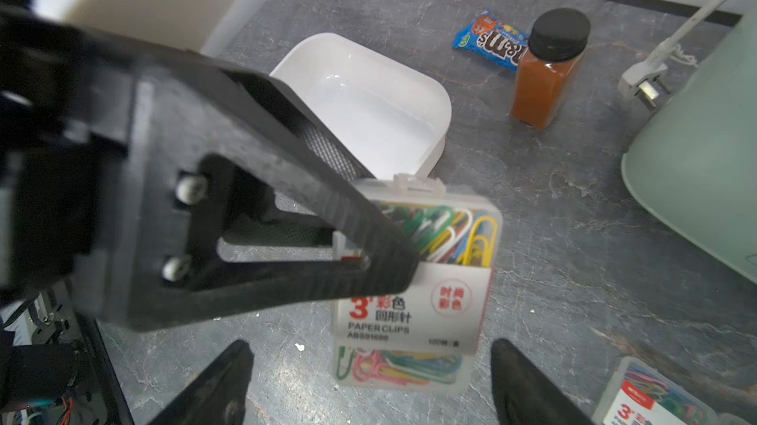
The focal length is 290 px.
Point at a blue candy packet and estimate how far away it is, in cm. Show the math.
Position in the image: (491, 38)
Opposite edges: (485, 56), (499, 20)
Size in the image = √((499 − 485)² + (56 − 20)²) = 39 px
Physical size ≈ 4.7 cm
Depth = focal length × physical size / size in the image = 290 × 4.7 / 39 = 34.9 cm
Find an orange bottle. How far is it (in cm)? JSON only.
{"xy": [550, 60], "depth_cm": 24.4}
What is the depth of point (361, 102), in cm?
40.7
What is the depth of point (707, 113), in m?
0.178
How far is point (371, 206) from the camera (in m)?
0.083
